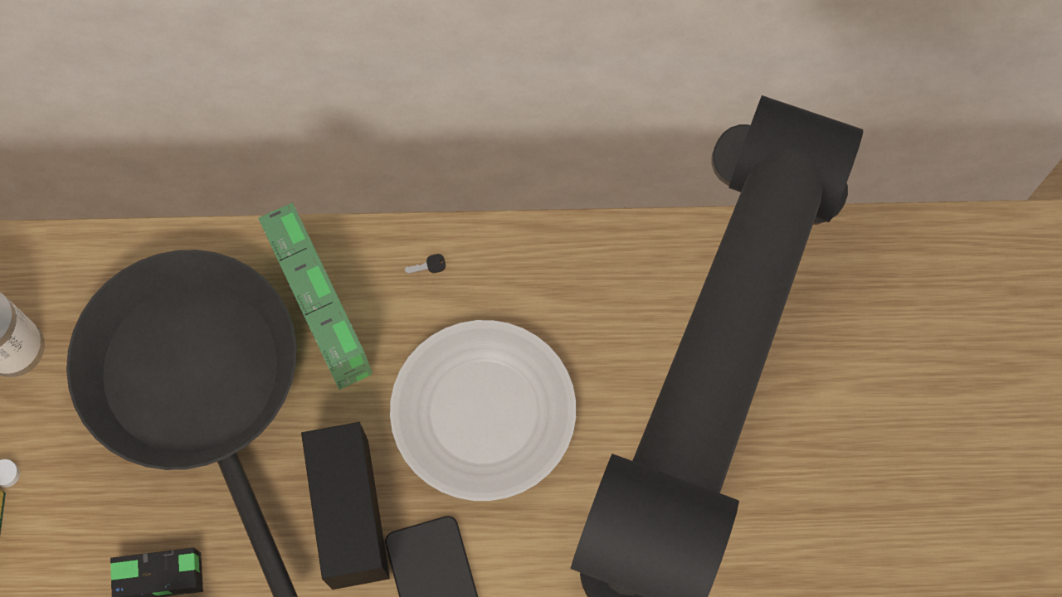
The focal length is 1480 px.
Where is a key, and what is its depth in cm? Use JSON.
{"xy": [429, 264], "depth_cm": 162.4}
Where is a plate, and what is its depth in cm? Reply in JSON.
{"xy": [483, 410], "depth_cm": 157.1}
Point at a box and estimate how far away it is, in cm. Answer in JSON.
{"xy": [316, 296], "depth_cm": 152.5}
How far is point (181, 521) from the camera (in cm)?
153.8
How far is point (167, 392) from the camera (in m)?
1.58
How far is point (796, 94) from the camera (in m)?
1.80
